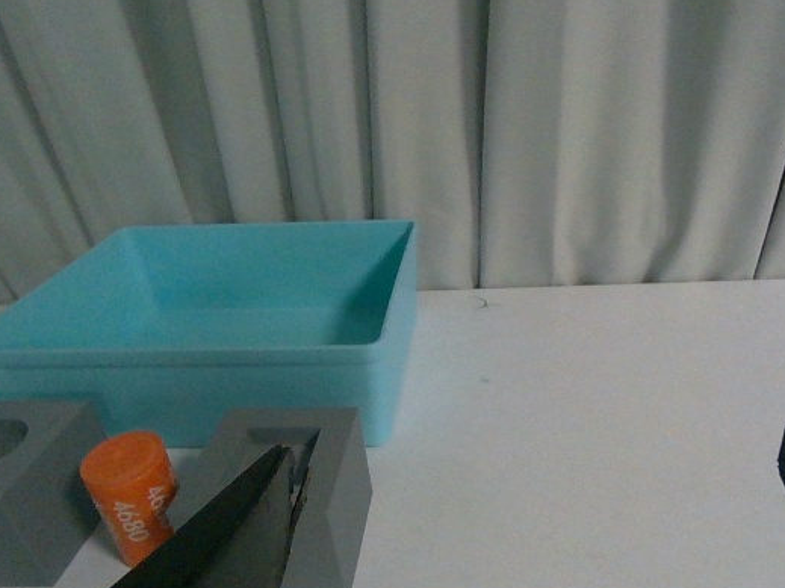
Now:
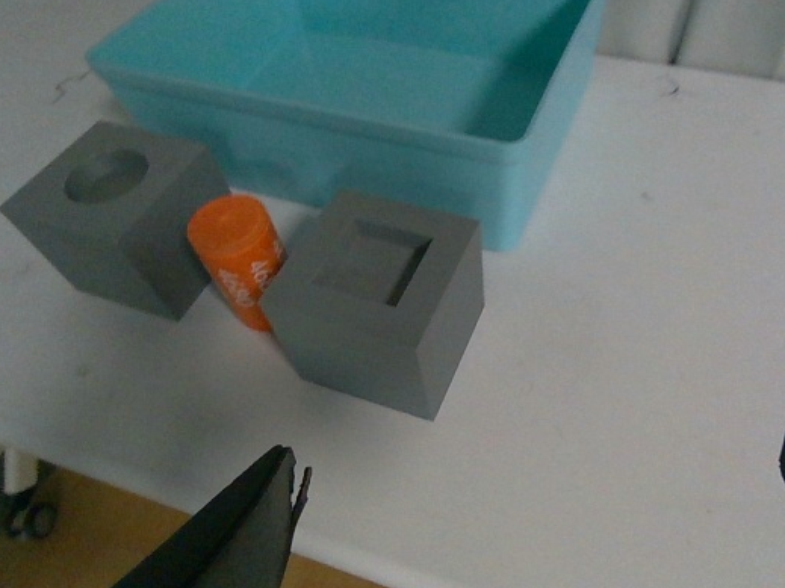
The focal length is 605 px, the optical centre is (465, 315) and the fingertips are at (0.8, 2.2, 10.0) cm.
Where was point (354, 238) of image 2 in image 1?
[248, 444]
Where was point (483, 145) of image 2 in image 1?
[347, 350]
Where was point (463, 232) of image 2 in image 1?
[346, 416]
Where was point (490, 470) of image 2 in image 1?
out of view
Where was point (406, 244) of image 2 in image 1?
[296, 441]
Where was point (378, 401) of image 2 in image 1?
out of view
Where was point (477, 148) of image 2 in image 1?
[342, 354]
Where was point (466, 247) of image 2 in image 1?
[352, 426]
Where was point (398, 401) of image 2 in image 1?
out of view
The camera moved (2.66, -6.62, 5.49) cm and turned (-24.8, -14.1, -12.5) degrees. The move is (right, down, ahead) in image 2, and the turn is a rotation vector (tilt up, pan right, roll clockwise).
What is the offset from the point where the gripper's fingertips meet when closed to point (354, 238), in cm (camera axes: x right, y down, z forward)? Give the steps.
Same point in image 1: (248, 444)
Lens distortion: small
With the camera's turn undone = (248, 444) rotated by (24.8, 14.1, 12.5) degrees = (411, 146)
Parallax in y = 146 - 238 = -92 px
Pixels from centre = 146 - 315 = -169 px
Depth = (focal length * move down - pixels from centre * move ahead) / parallax = (605 * (-6.62) - (-169) * 5.49) / (-92) = (-4005.1 - (-927.81)) / (-92) = -3077.29 / (-92) = 33.4 cm
Right of the camera = (x - centre x) * depth / focal length = (354 - 465) * 33.4 / 605 = -6.1 cm
Down from the camera = (y - centre y) * depth / focal length = (238 - 315) * 33.4 / 605 = -4.3 cm
From the fingertips = (right, down, depth) - fingertips = (-6.1, -4.3, 33.4) - (0.8, 2.2, 10.0) = (-6.9, -6.5, 23.4) cm
If I closed now, would that point be between the fingertips? no
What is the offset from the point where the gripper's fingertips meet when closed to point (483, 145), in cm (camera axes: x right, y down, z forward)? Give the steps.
Same point in image 1: (347, 350)
Lens distortion: small
With the camera's turn undone = (347, 350) rotated by (24.8, 14.1, 12.5) degrees = (521, 67)
Parallax in y = 67 - 145 = -78 px
Pixels from centre = 67 - 315 = -248 px
Depth = (focal length * move down - pixels from centre * move ahead) / parallax = (605 * (-6.62) - (-248) * 5.49) / (-78) = (-4005.1 - (-1361.52)) / (-78) = -2643.58 / (-78) = 33.9 cm
Right of the camera = (x - centre x) * depth / focal length = (483 - 465) * 33.9 / 605 = 1.0 cm
Down from the camera = (y - centre y) * depth / focal length = (145 - 315) * 33.9 / 605 = -9.5 cm
From the fingertips = (right, down, depth) - fingertips = (1.0, -9.5, 33.9) - (0.8, 2.2, 10.0) = (0.2, -11.7, 23.9) cm
If I closed now, would that point be between the fingertips? no
